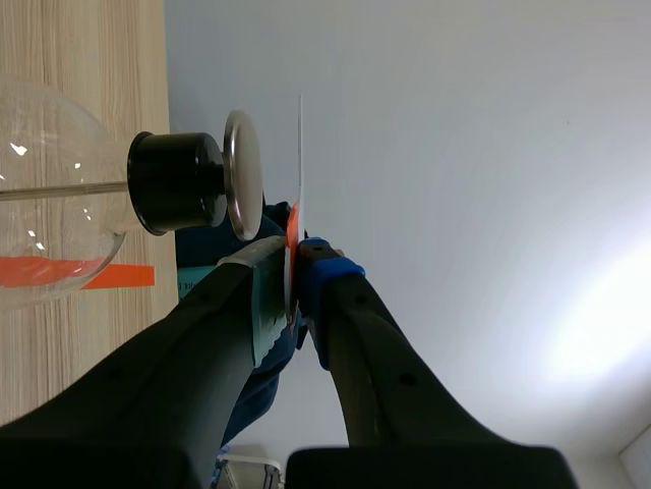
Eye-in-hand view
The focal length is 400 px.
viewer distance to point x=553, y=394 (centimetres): 168.7
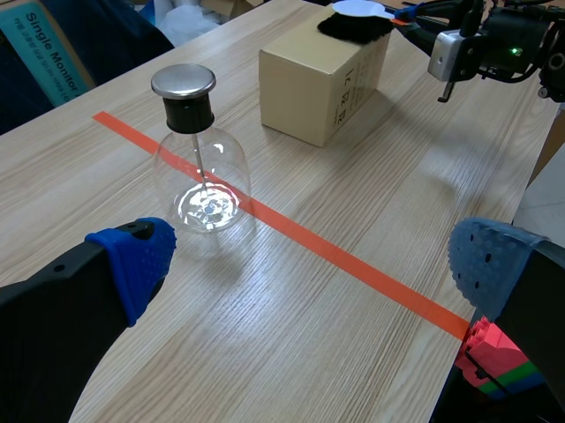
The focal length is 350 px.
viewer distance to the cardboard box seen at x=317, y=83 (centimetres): 38.6
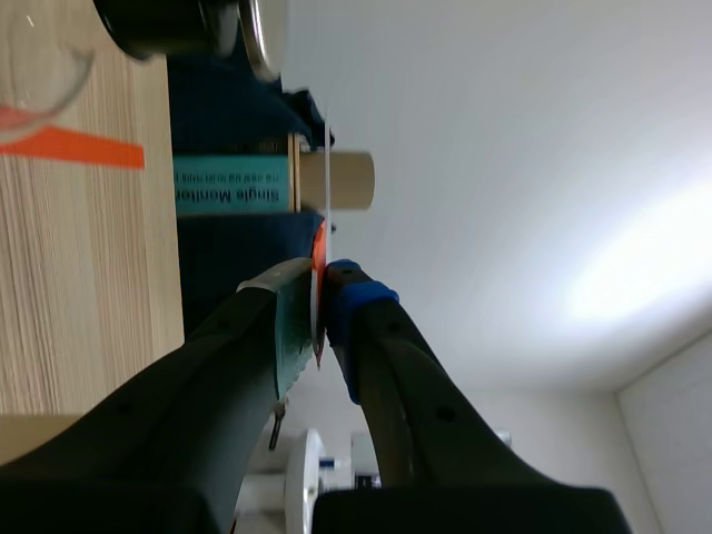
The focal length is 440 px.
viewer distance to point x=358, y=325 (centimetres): 10.0
